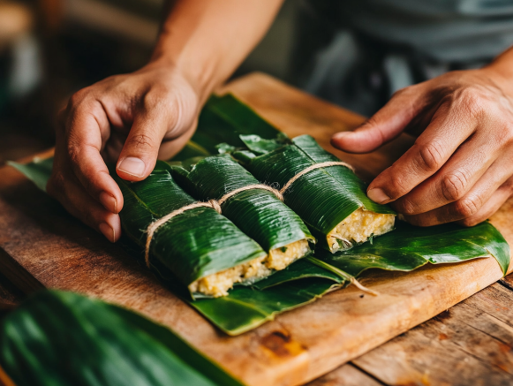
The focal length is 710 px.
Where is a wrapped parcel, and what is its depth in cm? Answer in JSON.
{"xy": [318, 190], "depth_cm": 51.1}
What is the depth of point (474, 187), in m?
0.52
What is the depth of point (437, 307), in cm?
47.8
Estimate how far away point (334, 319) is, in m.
0.45
